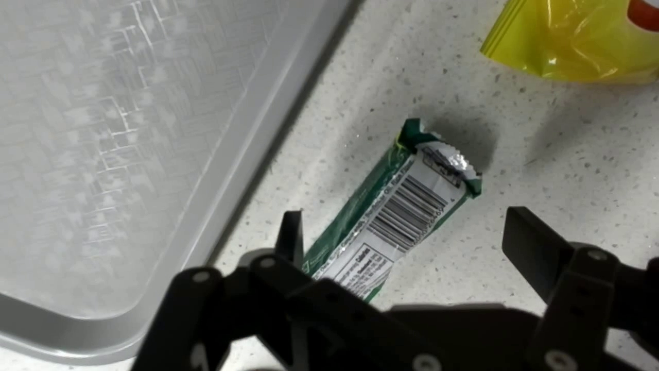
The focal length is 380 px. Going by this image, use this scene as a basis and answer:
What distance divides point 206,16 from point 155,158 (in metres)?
0.070

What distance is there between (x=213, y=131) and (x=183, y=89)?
22 mm

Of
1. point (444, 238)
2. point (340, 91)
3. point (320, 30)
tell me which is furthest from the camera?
point (444, 238)

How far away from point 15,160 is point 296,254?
14.9 centimetres

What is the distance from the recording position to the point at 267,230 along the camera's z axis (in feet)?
0.665

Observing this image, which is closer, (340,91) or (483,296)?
(340,91)

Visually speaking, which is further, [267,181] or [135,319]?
[135,319]

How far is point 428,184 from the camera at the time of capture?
168 mm

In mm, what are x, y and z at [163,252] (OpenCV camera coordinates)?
(-91, 38, 202)

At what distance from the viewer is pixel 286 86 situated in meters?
0.155

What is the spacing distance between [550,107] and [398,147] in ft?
0.256

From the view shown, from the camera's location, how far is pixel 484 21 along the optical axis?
0.538ft

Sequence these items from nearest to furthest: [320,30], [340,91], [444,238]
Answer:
[320,30]
[340,91]
[444,238]

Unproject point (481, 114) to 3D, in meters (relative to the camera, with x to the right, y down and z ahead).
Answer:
(0.072, -0.032, 0.181)

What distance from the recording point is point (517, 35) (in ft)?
0.518

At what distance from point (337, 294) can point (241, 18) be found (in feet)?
0.401

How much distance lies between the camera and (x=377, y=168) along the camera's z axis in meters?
0.178

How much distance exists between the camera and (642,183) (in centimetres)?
20.0

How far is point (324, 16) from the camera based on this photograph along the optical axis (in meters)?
0.146

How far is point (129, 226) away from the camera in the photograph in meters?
0.195

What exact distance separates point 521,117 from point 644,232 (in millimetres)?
108

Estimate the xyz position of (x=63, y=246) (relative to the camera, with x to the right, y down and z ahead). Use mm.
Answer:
(-142, 34, 198)

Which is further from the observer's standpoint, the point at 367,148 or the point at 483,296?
the point at 483,296
